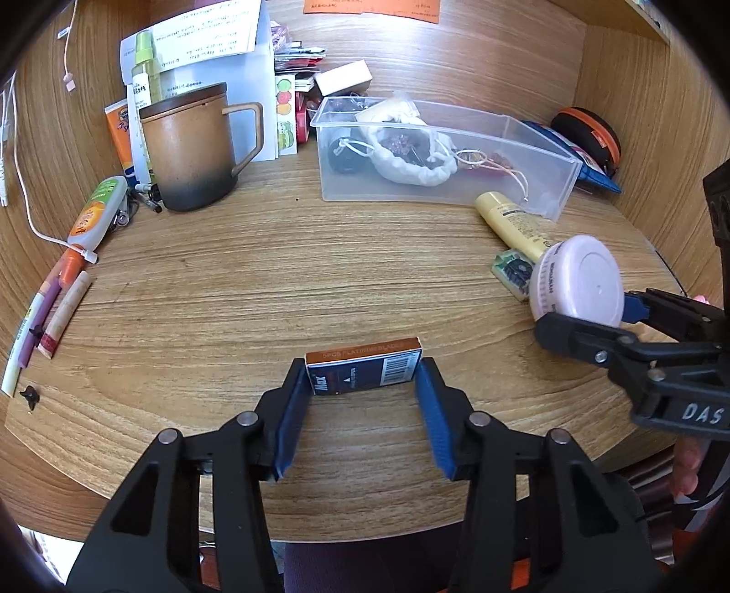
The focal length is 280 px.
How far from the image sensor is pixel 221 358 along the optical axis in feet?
0.428

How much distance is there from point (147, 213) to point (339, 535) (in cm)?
32.9

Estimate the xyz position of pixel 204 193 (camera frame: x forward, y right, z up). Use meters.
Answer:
(0.218, -0.150, 0.095)

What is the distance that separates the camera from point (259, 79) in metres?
0.235

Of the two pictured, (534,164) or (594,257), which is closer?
(594,257)

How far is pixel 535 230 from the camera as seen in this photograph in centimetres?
18.3

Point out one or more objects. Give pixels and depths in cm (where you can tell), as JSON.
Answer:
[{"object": "small green packet", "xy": [511, 272], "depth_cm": 17.2}, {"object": "brown mug", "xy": [192, 151], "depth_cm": 18.5}, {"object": "clear plastic bin", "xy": [525, 183]}, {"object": "glue tube", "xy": [98, 210]}]

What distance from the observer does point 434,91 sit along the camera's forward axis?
369 mm

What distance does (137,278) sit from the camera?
16.5 cm

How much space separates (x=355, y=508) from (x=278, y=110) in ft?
1.234

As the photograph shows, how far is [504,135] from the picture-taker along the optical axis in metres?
0.316

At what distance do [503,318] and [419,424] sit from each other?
87 millimetres

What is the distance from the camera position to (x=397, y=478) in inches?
3.82

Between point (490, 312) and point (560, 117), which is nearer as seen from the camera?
point (490, 312)

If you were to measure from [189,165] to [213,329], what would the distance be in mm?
158

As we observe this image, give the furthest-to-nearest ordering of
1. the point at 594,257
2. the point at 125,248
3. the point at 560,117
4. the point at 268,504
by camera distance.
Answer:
the point at 560,117 > the point at 125,248 > the point at 594,257 > the point at 268,504

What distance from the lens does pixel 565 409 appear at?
115 mm

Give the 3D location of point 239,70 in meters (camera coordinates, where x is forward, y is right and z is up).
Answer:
(0.220, -0.144, 0.258)
